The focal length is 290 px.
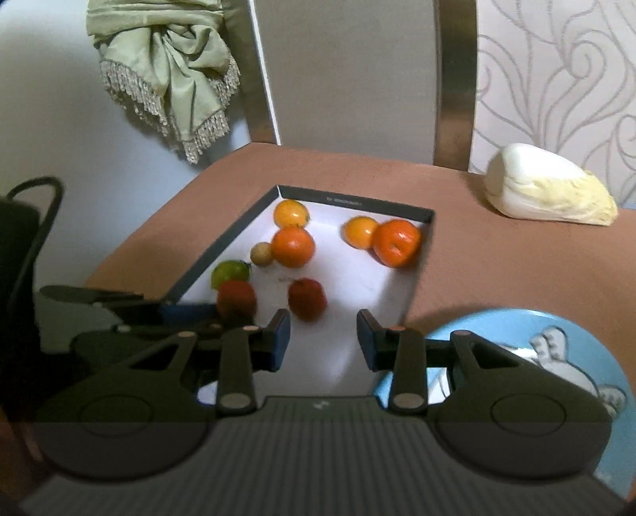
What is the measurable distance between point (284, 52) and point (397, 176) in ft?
0.880

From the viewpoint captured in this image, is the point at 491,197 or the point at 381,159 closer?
the point at 491,197

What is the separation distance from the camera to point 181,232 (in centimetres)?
34.6

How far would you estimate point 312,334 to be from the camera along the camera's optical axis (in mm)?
218

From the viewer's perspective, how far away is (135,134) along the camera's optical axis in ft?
1.521

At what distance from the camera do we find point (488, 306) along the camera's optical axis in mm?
214

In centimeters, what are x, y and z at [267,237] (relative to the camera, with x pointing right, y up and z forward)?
(-5.7, 0.7, 31.0)

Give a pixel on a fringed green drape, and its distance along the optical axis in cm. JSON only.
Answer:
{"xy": [167, 68], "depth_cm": 34.8}

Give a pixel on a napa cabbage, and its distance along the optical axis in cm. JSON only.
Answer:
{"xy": [549, 187], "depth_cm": 23.8}

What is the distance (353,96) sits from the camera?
0.412 m

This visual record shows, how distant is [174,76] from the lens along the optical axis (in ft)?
1.211

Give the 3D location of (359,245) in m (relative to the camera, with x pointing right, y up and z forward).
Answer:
(0.034, -0.001, 0.272)

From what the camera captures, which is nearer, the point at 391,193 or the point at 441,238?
the point at 441,238

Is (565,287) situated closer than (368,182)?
Yes

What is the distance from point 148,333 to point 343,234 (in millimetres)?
210

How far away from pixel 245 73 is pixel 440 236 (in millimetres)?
410

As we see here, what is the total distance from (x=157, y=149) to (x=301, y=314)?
0.515 metres

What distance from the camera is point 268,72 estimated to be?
1.415 feet

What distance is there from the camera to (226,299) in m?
0.217
